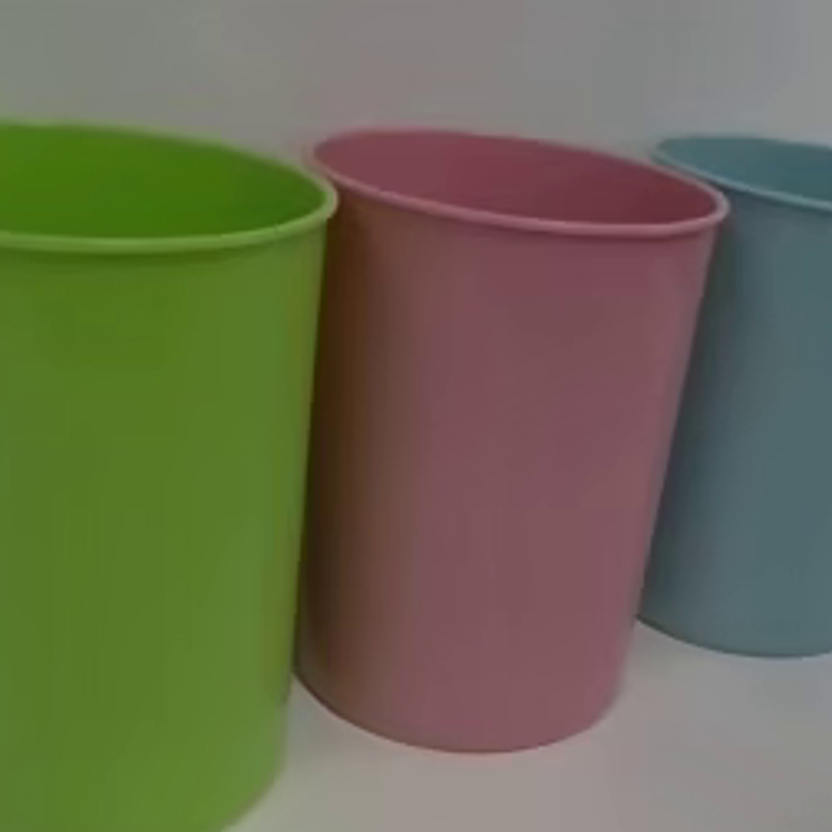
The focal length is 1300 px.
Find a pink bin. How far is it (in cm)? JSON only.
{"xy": [500, 381], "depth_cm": 46.6}
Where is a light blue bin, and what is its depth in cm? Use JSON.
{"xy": [823, 328], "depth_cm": 57.1}
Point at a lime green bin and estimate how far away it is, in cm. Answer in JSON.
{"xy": [64, 447], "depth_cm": 38.2}
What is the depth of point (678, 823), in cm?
51.4
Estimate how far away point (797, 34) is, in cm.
70.1
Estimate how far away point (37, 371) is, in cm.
36.9
